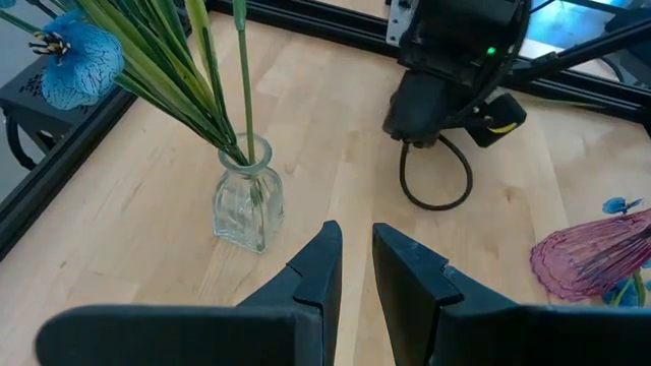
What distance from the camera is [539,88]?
51.5cm

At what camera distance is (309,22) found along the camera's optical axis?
51.8 cm

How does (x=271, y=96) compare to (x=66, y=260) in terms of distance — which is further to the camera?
(x=271, y=96)

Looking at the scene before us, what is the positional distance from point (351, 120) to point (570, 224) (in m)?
0.29

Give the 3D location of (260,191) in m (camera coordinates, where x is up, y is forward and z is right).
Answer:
(-0.004, 0.268, -0.055)

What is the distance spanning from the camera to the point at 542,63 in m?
0.49

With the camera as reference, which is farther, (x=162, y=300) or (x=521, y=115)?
(x=521, y=115)

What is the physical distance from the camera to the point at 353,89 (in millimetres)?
469

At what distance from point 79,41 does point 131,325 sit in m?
0.11

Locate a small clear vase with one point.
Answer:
(244,208)

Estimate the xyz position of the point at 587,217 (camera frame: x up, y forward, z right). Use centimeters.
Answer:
(-3.8, 39.9, 31.7)

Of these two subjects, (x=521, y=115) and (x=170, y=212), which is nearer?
(x=170, y=212)

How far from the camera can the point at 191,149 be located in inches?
14.52

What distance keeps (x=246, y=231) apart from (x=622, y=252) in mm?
333

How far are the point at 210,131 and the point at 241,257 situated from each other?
0.15 meters

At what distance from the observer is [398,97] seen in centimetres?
31.7

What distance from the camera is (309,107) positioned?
435mm

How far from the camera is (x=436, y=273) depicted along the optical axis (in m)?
0.07
